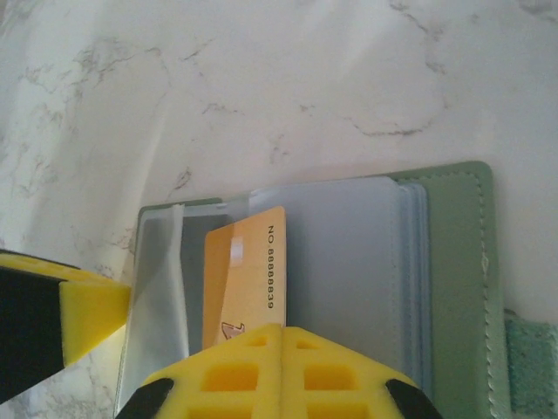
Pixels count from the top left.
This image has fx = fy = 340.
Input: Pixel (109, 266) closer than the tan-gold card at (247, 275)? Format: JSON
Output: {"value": false}
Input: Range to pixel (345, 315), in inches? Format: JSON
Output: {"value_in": 3.9}
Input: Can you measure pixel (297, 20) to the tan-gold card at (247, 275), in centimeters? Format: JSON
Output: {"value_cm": 10.9}
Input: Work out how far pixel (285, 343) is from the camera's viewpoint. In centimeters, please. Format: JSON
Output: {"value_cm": 7.9}
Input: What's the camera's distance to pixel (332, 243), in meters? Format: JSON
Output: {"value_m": 0.104}
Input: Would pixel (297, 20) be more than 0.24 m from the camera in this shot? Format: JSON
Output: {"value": false}
